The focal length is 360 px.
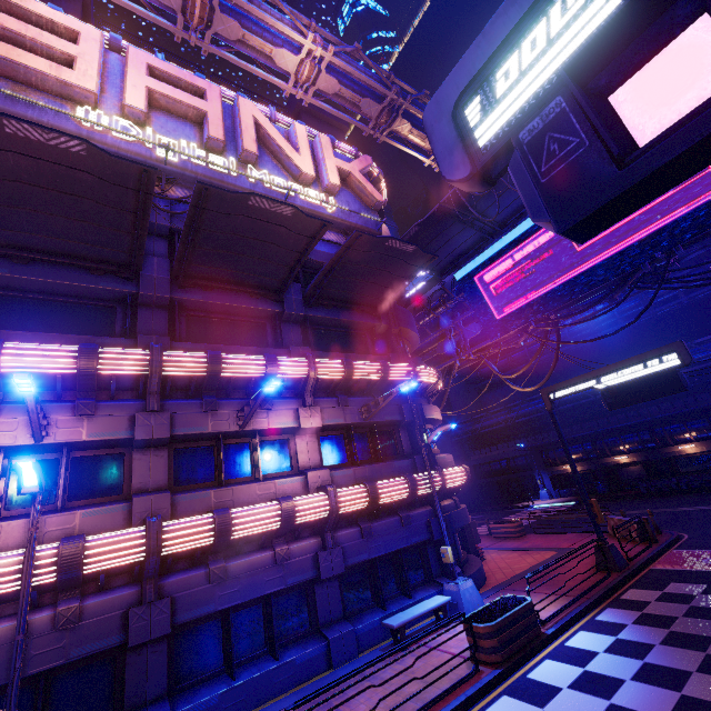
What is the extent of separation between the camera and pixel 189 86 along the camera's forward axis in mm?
14266

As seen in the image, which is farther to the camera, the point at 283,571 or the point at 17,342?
the point at 283,571

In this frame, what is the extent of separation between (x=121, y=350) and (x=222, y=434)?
3.80 metres

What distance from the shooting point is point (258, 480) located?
11.5m

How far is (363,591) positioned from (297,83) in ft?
75.8

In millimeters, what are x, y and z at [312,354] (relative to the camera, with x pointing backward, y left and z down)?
(-13141, 1581, -21)

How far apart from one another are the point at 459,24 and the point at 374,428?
75261 millimetres

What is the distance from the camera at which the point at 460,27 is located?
59.4 m

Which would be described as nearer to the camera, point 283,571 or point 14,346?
point 14,346

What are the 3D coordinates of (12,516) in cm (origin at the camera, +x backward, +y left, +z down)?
(-831, 801, 375)

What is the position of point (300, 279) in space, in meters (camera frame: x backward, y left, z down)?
(-15.77, 2.44, -3.37)

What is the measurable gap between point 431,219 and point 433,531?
13.6 metres

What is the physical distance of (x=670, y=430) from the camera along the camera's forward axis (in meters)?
30.7

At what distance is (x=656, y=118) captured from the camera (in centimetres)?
167

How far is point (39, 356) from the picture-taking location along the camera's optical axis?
872 cm

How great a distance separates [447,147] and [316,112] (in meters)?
27.1

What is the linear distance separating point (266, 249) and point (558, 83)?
11108mm

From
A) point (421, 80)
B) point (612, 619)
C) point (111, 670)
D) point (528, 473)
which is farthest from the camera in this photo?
point (421, 80)

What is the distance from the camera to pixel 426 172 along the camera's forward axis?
252 ft

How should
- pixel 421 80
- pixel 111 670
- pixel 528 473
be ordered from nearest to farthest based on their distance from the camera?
pixel 111 670, pixel 528 473, pixel 421 80

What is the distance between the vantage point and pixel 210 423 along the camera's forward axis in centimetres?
1107

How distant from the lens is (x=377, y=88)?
1861cm

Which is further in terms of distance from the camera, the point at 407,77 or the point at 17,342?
the point at 407,77
